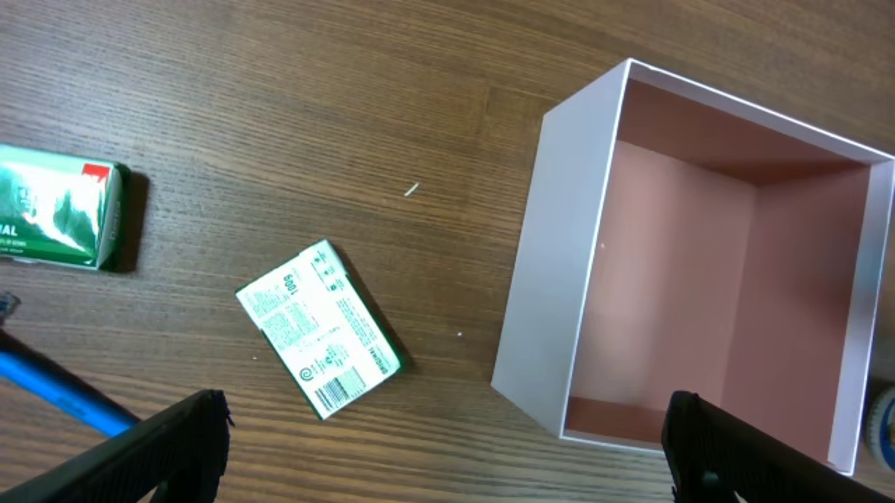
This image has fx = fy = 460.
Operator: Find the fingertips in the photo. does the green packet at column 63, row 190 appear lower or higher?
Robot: higher
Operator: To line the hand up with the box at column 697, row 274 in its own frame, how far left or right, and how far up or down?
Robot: 18.8 cm to the right; 9.3 cm down
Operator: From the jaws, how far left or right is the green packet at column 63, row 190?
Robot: 18.8 cm to the left
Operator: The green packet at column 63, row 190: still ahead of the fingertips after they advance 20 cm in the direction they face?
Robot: no
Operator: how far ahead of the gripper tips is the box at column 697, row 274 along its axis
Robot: around 22.9 cm
